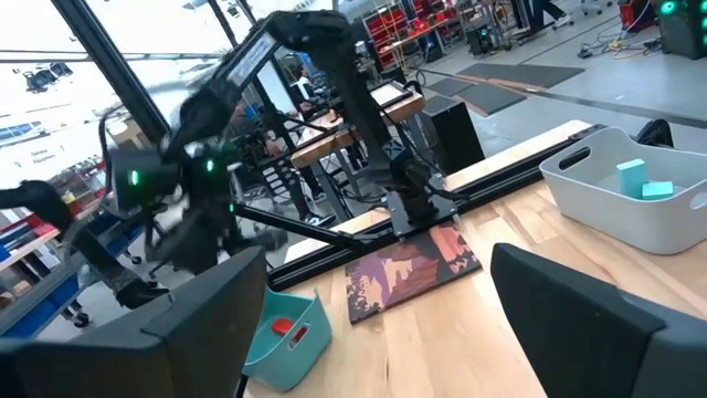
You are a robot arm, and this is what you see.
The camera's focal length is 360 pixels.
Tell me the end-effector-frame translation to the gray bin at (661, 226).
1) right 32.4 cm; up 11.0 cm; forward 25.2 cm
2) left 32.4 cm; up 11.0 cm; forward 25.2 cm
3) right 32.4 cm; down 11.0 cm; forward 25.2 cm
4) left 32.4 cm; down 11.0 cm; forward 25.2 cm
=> 3)
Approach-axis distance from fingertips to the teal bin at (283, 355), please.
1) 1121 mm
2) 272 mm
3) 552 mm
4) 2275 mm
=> 2)
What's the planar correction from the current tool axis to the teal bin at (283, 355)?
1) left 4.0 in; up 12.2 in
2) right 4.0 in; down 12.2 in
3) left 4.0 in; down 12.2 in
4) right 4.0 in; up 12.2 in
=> 3)
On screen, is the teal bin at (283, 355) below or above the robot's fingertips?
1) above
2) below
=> 2)
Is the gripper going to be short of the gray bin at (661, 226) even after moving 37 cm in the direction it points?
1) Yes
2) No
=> 2)
